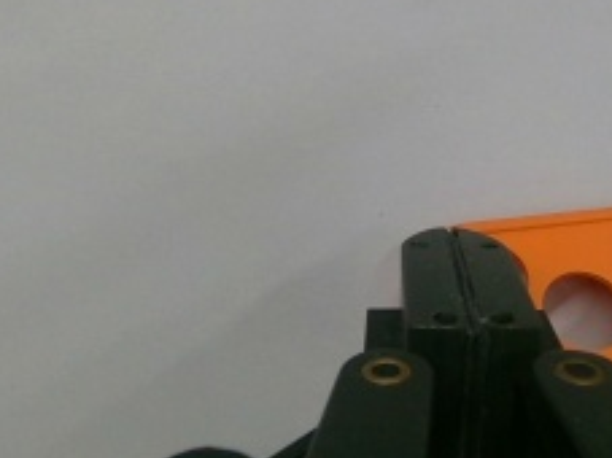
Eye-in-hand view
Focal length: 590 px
Prompt: Find out if pixel (424, 200) is farther than 29 cm from the camera
Reply YES or NO.
Response: NO.

Prompt: Which is more close to camera, pixel (136, 400) or pixel (467, 14)?
Response: Pixel (136, 400).

Prompt: In terms of distance from the camera, does pixel (505, 397) exceed pixel (370, 181)? Reply YES or NO.
Response: NO.

Prompt: What distance separates pixel (214, 305) from the camera, in cm? Roughly is fine.
Response: 14 cm.

Prompt: Depth to pixel (217, 327), please. Report lengths in cm. Roughly is fine.
Response: 13 cm.

